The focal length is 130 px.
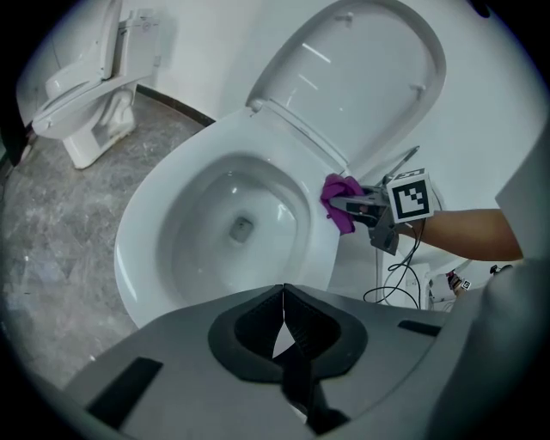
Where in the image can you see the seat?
(142, 233)

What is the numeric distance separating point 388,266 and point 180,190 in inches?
29.03

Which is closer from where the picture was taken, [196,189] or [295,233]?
[196,189]

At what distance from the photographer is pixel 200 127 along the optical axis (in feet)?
2.47

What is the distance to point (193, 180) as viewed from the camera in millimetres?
179

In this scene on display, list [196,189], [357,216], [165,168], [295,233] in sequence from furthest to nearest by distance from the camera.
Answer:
[295,233] > [357,216] > [196,189] > [165,168]

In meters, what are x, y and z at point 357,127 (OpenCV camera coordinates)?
(0.222, -0.266, 0.298)

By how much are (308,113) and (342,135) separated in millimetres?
120

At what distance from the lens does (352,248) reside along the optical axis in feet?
1.74

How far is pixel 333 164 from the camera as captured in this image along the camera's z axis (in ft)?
1.19

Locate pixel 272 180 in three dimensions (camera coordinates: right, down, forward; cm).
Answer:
(-2.4, -11.5, 37.8)

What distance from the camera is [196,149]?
0.607ft

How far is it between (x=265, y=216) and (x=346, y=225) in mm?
272

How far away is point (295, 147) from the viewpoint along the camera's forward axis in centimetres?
32.6

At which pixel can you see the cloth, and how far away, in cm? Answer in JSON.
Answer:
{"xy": [345, 223], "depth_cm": 27.7}

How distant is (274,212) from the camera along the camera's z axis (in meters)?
0.45

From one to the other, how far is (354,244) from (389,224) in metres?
0.39

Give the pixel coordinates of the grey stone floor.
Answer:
(60, 224)

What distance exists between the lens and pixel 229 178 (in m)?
0.34

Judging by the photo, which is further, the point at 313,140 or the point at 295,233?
the point at 295,233
